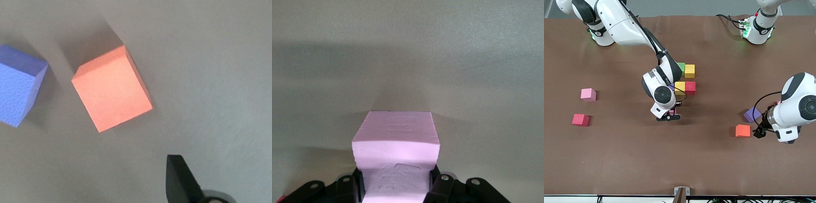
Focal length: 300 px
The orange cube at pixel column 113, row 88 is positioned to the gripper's right.
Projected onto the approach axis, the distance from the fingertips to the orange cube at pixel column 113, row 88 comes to 14 cm.
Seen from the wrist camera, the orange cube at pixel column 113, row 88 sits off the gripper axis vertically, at 2 cm up.
